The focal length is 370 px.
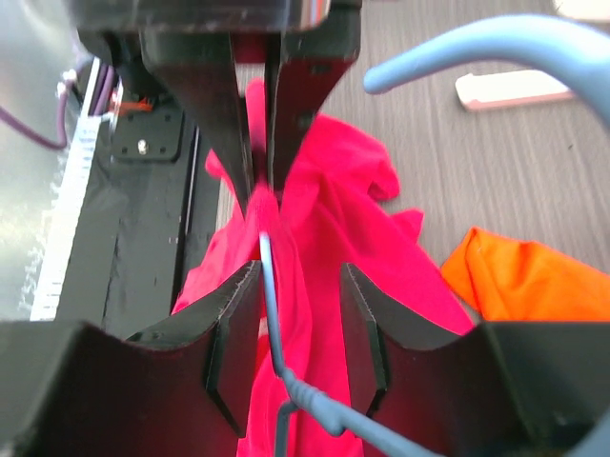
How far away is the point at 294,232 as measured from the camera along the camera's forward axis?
32.0 centimetres

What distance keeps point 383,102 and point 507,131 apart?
0.139 metres

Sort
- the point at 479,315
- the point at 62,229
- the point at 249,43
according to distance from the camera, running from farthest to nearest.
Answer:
1. the point at 62,229
2. the point at 479,315
3. the point at 249,43

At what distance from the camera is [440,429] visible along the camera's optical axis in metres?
0.050

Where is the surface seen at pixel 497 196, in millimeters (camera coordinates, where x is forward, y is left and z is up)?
(378, -194, 32)

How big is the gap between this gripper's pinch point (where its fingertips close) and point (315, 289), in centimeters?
16.4

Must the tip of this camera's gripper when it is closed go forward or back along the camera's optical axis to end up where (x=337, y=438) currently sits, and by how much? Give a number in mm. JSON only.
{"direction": "forward", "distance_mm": 124}

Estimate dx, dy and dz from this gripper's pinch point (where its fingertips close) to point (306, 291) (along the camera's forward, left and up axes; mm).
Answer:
(158, -3, -34)

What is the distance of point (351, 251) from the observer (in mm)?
313

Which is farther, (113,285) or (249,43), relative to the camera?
(113,285)

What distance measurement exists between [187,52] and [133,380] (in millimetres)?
81

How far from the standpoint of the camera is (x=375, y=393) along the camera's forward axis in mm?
76

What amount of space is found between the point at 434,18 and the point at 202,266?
1.343 ft

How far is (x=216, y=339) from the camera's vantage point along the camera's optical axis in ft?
0.263

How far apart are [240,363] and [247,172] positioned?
0.273 feet

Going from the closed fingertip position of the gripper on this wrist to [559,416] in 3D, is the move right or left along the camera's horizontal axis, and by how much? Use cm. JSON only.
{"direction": "right", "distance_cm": 2.3}

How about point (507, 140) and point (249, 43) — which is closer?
point (249, 43)

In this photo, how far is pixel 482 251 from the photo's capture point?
1.110 ft

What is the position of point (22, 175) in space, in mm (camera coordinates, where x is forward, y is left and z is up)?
(384, 296, 55)

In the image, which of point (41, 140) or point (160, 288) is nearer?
point (160, 288)

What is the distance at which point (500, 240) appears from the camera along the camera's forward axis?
0.344m

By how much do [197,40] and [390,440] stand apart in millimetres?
102

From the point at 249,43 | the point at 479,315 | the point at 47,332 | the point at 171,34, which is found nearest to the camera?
the point at 47,332

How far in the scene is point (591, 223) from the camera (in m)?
0.368

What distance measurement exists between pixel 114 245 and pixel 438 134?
0.352 meters

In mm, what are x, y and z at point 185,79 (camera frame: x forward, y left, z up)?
(106, 35, 42)

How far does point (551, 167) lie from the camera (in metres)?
0.390
